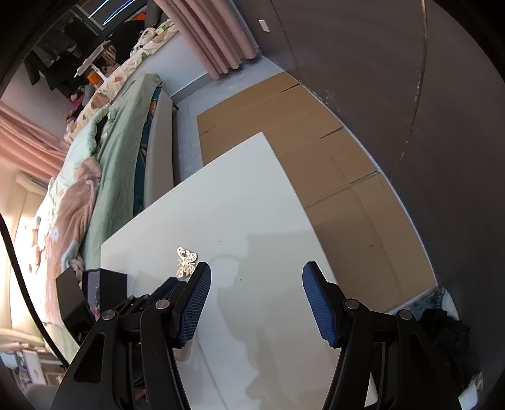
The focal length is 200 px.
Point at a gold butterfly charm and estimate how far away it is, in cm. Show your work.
Pixel: (186, 258)
Opposite edges: (186, 276), (187, 249)
Size in pixels = sqrt((187 - 186)^2 + (276 - 249)^2) = 27 px
Real size: about 3.5 cm
Distance = focal length * real size / size in pixels = 200 * 3.5 / 27 = 25.9 cm
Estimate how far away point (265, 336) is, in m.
0.173
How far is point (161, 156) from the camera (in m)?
0.838
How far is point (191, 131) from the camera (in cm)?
113.5
